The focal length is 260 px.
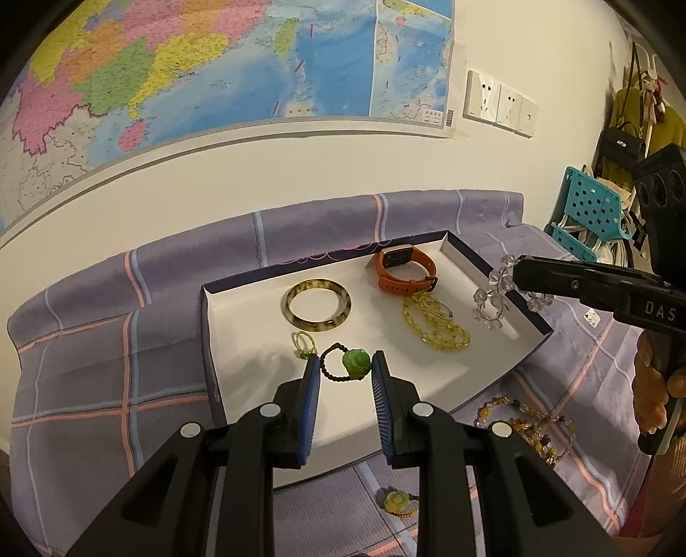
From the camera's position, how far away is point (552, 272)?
0.372ft

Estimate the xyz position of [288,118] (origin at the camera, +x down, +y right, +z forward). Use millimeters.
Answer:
(-200, -62, 241)

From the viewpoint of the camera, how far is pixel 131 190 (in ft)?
0.68

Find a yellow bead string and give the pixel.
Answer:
[433,326]

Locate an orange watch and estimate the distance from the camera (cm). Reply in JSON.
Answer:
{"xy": [405, 272], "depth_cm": 29.6}

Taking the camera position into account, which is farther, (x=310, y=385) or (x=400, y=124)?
(x=400, y=124)

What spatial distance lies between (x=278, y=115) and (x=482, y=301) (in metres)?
0.27

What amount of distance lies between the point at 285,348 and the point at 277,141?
0.23 meters

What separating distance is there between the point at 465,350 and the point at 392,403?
0.17 m

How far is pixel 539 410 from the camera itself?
17.5 cm

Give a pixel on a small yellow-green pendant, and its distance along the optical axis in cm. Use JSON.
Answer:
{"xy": [392, 501], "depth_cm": 12.7}

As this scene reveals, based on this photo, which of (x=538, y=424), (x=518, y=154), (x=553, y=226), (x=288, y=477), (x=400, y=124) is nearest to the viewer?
(x=288, y=477)

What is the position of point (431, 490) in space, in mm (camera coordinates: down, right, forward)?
(47, 21, 48)

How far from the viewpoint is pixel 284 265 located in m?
0.25

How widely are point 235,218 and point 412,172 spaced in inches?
10.48

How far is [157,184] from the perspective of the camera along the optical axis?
0.724 feet

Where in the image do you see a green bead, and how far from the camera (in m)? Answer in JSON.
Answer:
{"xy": [356, 363], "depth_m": 0.126}

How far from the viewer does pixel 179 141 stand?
203mm

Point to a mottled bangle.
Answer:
(318,304)

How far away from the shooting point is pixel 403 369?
0.21 meters

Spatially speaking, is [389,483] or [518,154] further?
[518,154]

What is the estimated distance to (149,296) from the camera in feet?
0.87

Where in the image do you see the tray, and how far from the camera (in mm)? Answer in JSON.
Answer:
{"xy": [222, 326], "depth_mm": 226}
